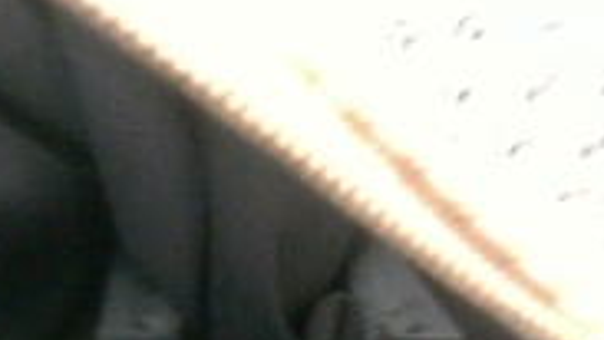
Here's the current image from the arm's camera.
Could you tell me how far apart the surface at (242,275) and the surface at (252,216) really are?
A straight line from the surface at (242,275) to the surface at (252,216) would be 0.7cm long.
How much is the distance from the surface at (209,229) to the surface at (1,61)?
The segment joining the surface at (209,229) and the surface at (1,61) has a length of 3.5cm.
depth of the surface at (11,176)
The z-distance from the camera to the surface at (11,176) is 8.9cm.
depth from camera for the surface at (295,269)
The depth of the surface at (295,269) is 8.7cm.
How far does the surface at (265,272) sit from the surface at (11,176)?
The 3D distance between the surface at (11,176) and the surface at (265,272) comes to 3.6cm.
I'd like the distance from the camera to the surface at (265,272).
Looking through the camera, the surface at (265,272) is about 8.4cm away.
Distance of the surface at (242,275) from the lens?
From the lens, the surface at (242,275) is about 8.3cm away.
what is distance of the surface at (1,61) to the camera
Seen from the camera, the surface at (1,61) lies at a depth of 9.0cm.
